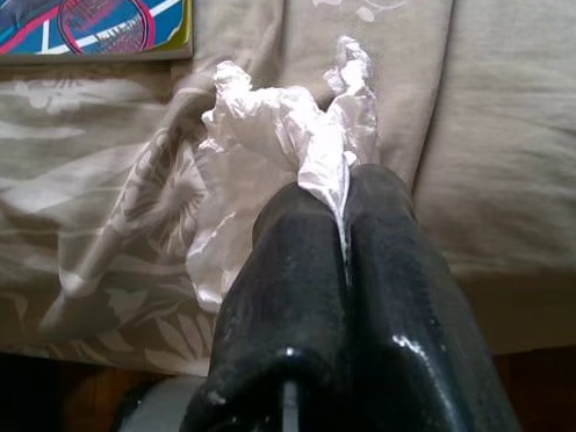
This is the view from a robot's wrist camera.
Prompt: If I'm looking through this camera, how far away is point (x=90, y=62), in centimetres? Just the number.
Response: 25.0

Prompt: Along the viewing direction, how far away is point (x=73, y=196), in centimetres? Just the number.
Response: 25.9

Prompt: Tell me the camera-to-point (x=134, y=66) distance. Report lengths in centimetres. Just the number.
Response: 25.2

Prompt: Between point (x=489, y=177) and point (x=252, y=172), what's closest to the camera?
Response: point (x=252, y=172)

